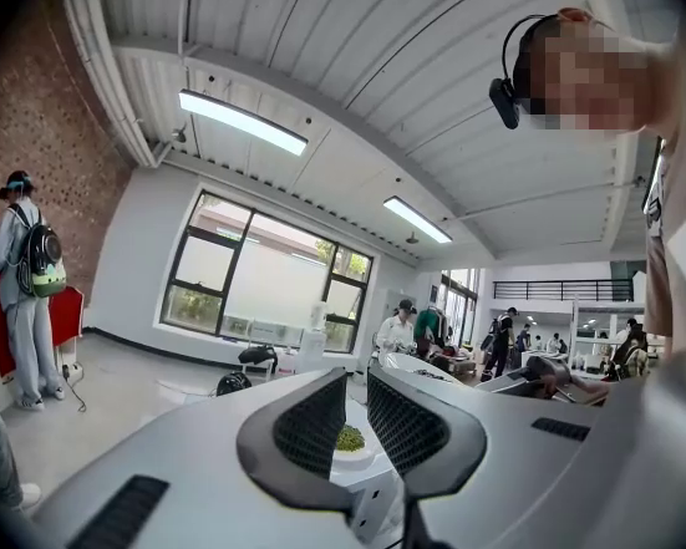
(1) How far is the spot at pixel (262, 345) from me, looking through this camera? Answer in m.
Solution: 2.653 meters
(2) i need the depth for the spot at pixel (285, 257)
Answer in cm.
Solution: 335.1 centimeters
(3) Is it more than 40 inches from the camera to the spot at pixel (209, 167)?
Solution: Yes
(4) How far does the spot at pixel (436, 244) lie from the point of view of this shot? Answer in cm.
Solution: 348.5 centimeters
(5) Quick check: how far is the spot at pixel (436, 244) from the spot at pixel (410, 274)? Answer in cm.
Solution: 112.9 centimeters
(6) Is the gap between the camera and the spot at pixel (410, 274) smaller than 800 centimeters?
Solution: Yes
